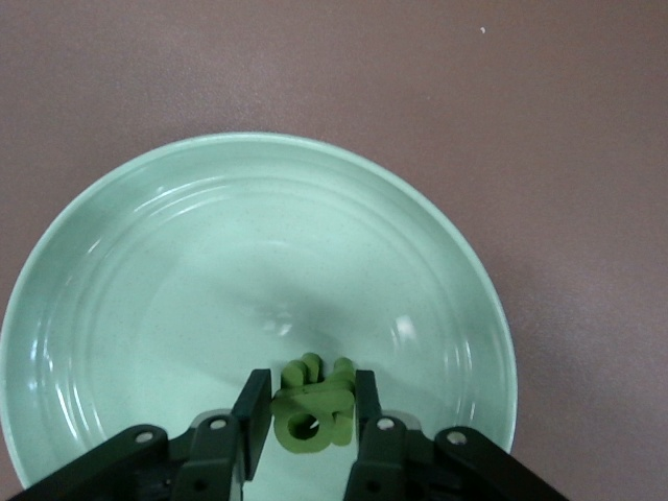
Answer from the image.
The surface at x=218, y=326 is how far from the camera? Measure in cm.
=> The depth is 17.6 cm.
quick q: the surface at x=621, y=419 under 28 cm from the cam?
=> Yep
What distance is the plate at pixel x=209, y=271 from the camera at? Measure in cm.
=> It's roughly 17.4 cm from the lens.
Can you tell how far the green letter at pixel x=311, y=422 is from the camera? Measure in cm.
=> It's about 15.7 cm away.
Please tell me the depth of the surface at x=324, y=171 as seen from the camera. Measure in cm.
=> About 15.6 cm from the camera.
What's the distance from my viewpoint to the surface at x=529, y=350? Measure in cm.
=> Estimated at 17.7 cm.
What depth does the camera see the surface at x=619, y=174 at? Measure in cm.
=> About 16.9 cm from the camera.
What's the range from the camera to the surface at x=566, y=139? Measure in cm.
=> Approximately 16.8 cm.
